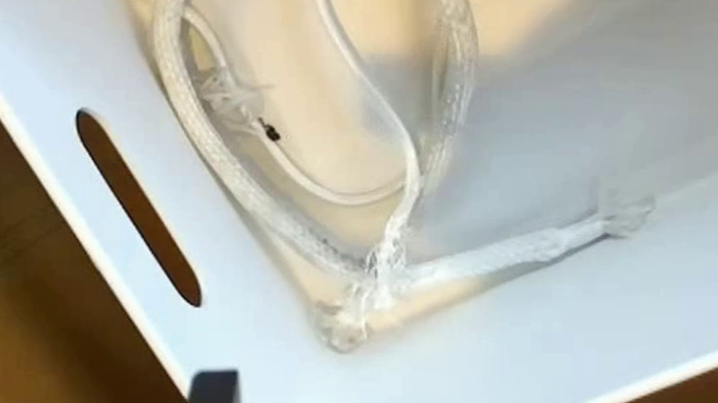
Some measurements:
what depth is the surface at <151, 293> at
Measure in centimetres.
approximately 39.5 cm
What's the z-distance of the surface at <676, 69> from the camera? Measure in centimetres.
approximately 48.3 cm
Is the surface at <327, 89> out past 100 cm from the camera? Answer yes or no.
no
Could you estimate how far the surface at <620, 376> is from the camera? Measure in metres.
approximately 0.380 m
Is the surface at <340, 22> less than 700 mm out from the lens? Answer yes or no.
yes
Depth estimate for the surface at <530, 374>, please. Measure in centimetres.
approximately 42.0 cm
